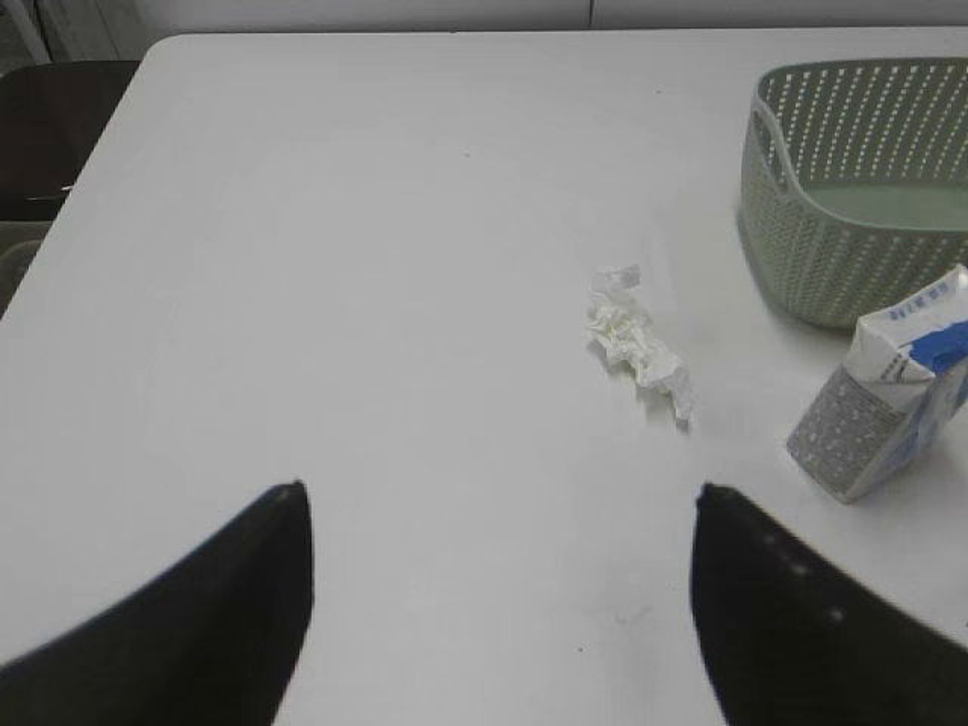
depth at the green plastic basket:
21 inches
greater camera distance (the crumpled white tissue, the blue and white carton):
The crumpled white tissue
